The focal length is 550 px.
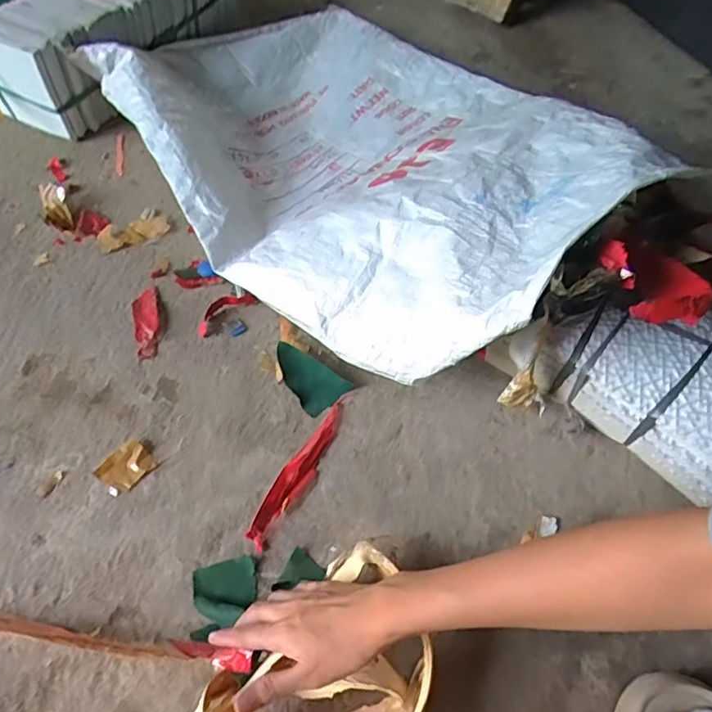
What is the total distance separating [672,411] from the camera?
0.52 m

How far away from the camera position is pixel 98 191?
76.6 cm

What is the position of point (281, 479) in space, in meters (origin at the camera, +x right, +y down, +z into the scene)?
(-0.074, 0.121, 0.547)

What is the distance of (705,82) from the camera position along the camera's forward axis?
45.22 inches

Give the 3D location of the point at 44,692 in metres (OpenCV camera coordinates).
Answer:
(-0.251, 0.272, 0.453)

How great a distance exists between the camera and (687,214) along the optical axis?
58.0 cm

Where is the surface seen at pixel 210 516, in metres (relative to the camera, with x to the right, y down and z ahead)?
(-0.139, 0.154, 0.533)

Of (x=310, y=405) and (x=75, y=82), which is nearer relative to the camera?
(x=310, y=405)

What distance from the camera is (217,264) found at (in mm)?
657

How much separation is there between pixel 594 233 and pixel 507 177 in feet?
0.51

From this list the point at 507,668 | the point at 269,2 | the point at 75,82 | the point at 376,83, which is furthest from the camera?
the point at 269,2

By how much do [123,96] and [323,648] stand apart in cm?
70.2

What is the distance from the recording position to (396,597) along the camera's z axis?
0.37 meters

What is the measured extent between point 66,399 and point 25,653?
23.9 cm

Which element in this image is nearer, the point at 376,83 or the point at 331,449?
the point at 331,449

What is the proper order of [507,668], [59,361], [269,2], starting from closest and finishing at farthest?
[507,668] → [59,361] → [269,2]

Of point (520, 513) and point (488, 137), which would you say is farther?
point (488, 137)

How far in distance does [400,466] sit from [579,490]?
187 mm

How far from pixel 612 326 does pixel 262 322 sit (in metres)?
0.39

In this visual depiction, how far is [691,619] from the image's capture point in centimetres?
30.6

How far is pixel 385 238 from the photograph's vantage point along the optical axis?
1.854 feet

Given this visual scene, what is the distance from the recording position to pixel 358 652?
373 millimetres

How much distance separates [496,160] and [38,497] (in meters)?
0.57
